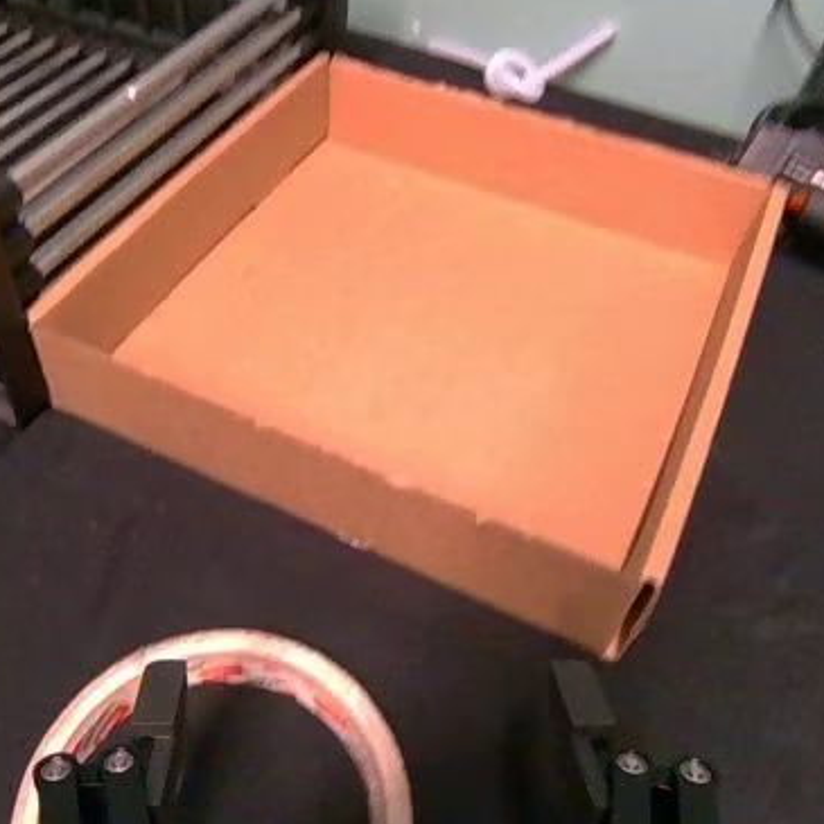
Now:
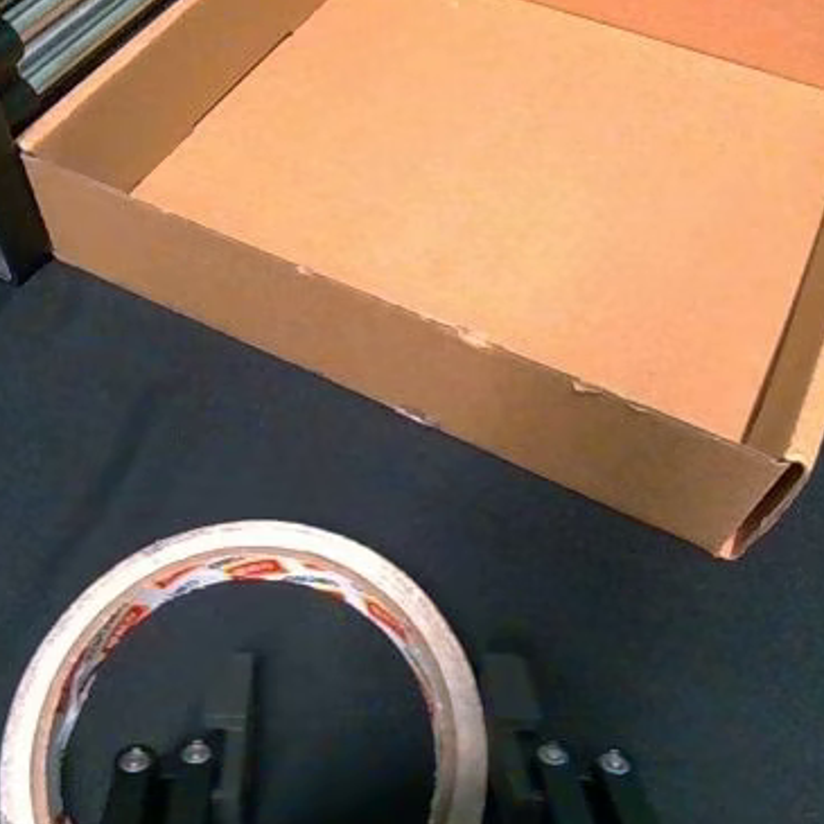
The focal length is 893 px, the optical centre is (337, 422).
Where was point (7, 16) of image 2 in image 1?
[22, 216]
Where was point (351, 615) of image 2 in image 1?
[300, 711]
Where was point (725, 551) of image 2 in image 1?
[610, 653]
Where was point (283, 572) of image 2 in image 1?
[245, 675]
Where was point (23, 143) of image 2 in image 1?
[31, 316]
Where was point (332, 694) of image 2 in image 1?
[284, 776]
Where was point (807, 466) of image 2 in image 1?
[657, 583]
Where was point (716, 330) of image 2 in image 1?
[606, 465]
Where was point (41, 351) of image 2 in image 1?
[41, 486]
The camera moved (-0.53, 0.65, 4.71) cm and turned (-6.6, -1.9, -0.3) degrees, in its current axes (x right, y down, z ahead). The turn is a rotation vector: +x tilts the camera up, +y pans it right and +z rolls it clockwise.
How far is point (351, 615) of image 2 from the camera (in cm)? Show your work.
In image 1: (300, 711)
Lens distortion: small
With the camera's turn undone = (300, 711) rotated by (6.6, 1.9, 0.3) degrees = (329, 601)
Parallax in x = 329 − 351 = -22 px
Pixels from centre = 329 − 337 = -8 px
Depth = (focal length × move right − pixels from centre × move ahead) ÷ parallax = (893 × (-0.53) − (-8) × 4.71) ÷ (-22) = (-473.29 − (-37.68)) ÷ (-22) = -435.61 ÷ (-22) = 19.8 cm
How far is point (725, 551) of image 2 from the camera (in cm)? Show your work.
In image 1: (610, 653)
Lens distortion: small
With the camera's turn undone = (610, 653) rotated by (6.6, 1.9, 0.3) degrees = (635, 549)
Parallax in x = 635 − 725 = -90 px
Pixels from centre = 635 − 337 = 298 px
Depth = (focal length × move right − pixels from centre × move ahead) ÷ parallax = (893 × (-0.53) − 298 × 4.71) ÷ (-90) = (-473.29 − 1403.58) ÷ (-90) = -1876.87 ÷ (-90) = 20.9 cm
